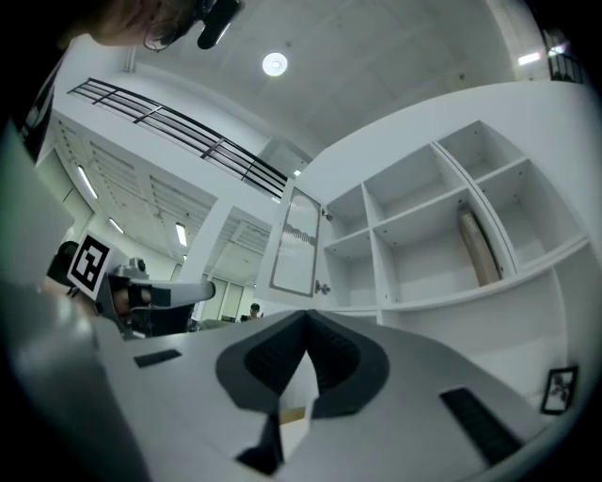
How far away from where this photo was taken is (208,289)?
141mm

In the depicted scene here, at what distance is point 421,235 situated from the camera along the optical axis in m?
0.55

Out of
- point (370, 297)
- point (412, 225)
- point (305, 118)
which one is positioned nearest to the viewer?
point (412, 225)

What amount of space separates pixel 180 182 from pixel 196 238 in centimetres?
88.6

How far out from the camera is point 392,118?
1117mm

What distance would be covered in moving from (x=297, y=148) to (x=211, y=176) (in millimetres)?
2740

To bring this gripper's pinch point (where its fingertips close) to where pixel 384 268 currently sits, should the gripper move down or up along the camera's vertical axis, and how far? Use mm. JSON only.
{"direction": "down", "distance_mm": 59}

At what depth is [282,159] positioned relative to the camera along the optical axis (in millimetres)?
4384

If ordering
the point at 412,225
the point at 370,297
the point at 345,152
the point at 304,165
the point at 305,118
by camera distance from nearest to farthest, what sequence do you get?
1. the point at 412,225
2. the point at 370,297
3. the point at 345,152
4. the point at 305,118
5. the point at 304,165

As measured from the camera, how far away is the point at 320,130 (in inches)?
159.15

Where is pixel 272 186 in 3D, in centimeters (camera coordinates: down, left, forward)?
(-104.4, 65.0, 265.3)

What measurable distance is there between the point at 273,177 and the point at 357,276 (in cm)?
260.7

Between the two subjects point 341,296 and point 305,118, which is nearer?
point 341,296

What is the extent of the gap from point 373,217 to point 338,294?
0.42m

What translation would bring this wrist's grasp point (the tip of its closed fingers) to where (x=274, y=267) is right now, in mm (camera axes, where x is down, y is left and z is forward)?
(54, 114, 428)

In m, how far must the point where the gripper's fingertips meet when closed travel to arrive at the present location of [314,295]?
0.54

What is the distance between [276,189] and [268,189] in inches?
8.86

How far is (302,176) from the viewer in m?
2.44

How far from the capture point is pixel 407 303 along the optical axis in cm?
34.8

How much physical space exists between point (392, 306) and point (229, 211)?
1.86 meters

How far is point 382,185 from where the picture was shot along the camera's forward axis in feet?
2.34

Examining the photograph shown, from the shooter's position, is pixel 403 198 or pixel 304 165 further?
pixel 304 165

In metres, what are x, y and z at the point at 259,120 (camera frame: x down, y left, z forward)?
(-3.039, 1.172, 2.875)

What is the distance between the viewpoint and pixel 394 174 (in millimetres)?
639

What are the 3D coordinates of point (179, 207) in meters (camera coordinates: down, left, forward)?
(-0.641, 2.490, 2.226)

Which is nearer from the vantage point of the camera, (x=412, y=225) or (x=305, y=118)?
(x=412, y=225)

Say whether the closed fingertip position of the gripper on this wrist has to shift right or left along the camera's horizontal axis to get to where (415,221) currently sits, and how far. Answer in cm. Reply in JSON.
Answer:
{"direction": "right", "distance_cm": 44.4}
